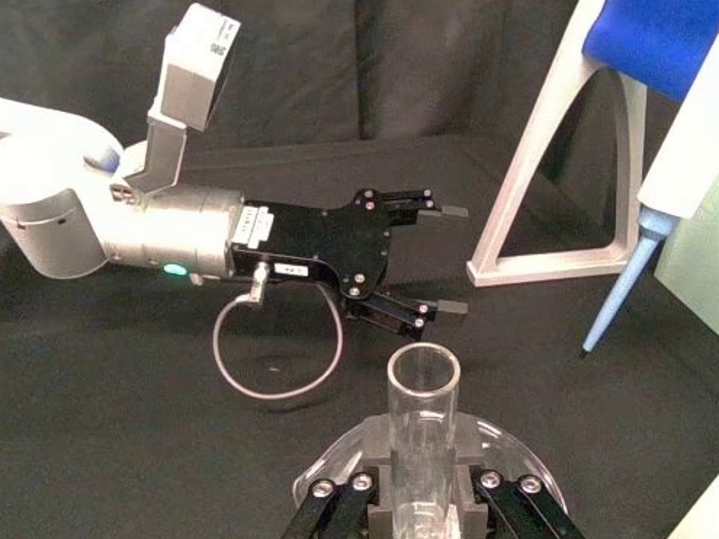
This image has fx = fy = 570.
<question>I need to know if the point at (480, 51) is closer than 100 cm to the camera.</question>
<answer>Yes.</answer>
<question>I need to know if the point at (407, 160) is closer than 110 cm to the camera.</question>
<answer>Yes.</answer>
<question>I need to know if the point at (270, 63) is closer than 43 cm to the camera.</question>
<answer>No.</answer>
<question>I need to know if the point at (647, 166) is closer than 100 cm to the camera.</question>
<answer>Yes.</answer>
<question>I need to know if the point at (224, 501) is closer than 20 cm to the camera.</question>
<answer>No.</answer>
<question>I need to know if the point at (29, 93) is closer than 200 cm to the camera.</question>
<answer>Yes.</answer>
